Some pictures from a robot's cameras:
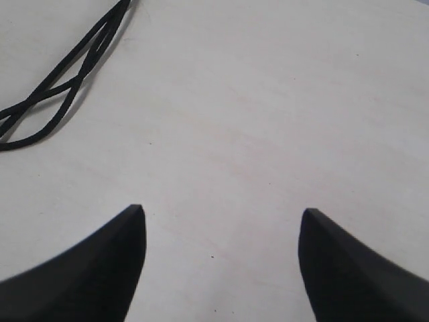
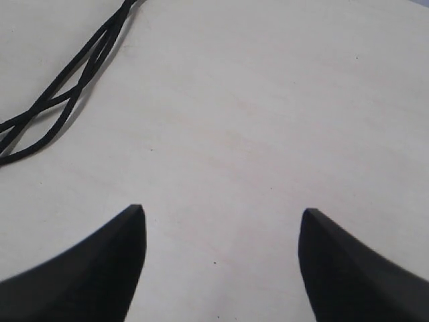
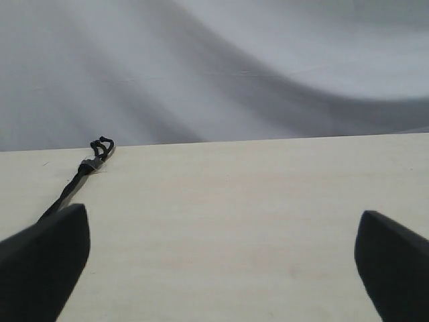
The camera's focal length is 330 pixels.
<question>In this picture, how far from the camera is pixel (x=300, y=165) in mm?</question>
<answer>Around 596 millimeters.</answer>
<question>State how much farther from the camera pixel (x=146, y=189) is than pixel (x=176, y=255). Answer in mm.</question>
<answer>The gap is 157 millimeters.</answer>
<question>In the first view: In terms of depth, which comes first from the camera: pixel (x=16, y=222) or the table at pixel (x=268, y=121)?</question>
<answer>Pixel (x=16, y=222) sits closer.</answer>
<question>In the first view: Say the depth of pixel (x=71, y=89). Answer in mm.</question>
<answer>It's about 316 millimeters away.</answer>
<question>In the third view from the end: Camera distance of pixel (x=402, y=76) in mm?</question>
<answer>It's roughly 390 millimeters from the lens.</answer>
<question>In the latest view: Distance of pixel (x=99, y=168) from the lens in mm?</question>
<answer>Roughly 665 millimeters from the viewpoint.</answer>
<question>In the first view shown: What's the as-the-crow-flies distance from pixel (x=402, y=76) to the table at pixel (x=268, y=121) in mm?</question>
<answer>The distance is about 182 millimeters.</answer>
